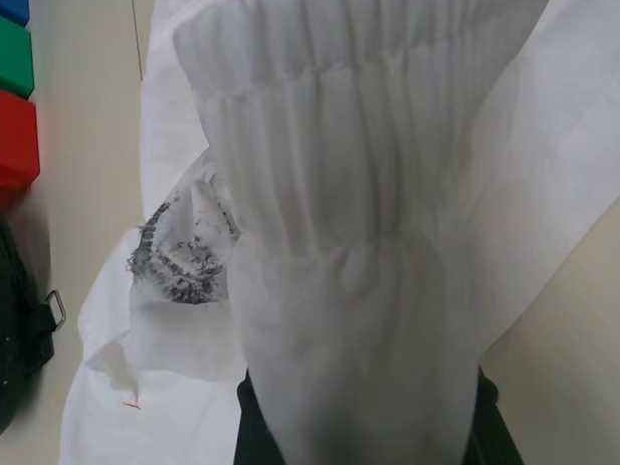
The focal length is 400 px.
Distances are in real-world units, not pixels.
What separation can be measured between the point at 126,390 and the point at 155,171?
0.123 metres

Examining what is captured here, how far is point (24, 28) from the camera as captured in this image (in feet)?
1.470

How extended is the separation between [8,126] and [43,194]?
0.276 feet

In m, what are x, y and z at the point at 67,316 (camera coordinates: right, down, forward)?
(-0.206, 0.072, 0.337)

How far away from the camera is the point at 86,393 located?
0.794 feet

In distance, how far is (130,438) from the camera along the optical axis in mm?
217

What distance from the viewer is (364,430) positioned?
3.92 inches

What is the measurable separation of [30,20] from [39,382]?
0.393 m

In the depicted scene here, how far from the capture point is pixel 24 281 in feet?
1.131

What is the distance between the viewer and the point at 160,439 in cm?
20.2

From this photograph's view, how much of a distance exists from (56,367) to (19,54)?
344 millimetres

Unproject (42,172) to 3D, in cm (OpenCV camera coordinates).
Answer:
(-26.8, -6.1, 39.7)

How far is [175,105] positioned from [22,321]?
241mm

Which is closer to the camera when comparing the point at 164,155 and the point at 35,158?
the point at 164,155

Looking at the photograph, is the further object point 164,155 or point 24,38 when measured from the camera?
point 24,38

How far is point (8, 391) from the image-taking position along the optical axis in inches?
12.03

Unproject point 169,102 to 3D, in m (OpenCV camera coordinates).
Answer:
(-0.076, -0.071, 0.216)

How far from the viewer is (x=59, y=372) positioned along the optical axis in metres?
0.336

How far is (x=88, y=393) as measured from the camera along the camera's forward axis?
0.240 metres

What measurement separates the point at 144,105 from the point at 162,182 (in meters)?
0.048
